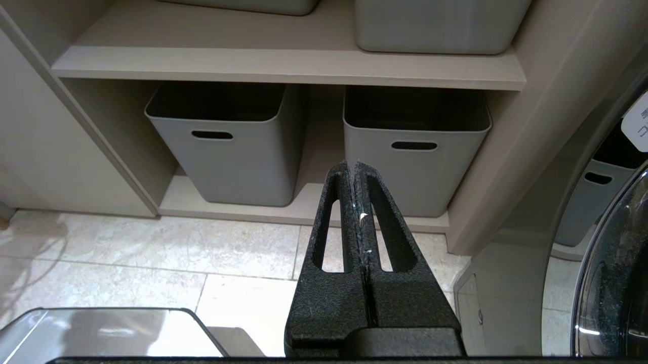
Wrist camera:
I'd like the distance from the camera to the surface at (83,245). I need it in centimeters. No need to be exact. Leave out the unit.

81

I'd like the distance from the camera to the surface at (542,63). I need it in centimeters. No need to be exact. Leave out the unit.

41

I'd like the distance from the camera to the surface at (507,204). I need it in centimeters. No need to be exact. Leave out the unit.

58

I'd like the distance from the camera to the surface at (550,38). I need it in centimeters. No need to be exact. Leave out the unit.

40

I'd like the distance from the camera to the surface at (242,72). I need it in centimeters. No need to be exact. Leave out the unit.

49

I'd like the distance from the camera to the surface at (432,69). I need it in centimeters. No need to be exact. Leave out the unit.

47

